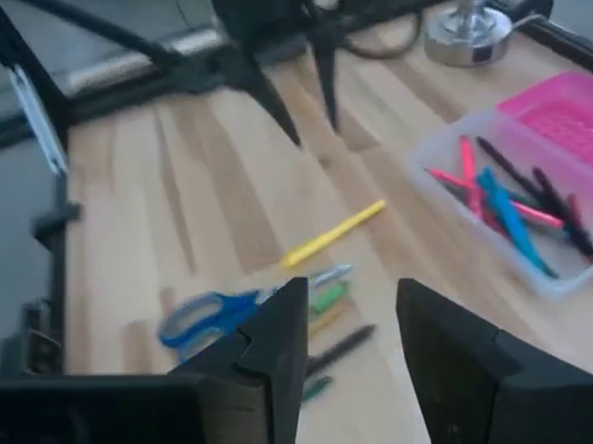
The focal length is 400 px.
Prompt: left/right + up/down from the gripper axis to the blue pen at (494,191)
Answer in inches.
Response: The gripper should go 6.8in to the right and 2.3in down.

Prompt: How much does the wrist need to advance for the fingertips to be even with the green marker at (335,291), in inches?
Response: Approx. 9.7in.

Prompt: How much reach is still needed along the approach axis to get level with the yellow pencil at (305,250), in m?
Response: The yellow pencil at (305,250) is 0.290m ahead.

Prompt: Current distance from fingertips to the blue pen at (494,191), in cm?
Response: Distance is 35.4cm.

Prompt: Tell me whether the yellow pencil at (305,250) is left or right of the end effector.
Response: I'm going with left.

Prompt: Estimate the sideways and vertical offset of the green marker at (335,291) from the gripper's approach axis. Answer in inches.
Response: It's 0.3in to the right and 5.6in down.

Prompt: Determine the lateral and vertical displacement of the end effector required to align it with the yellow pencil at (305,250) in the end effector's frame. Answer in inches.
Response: Shift 0.9in to the left and 4.6in down.

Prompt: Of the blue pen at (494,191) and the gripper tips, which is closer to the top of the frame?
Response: The blue pen at (494,191) is nearer the top of the frame than the gripper tips.

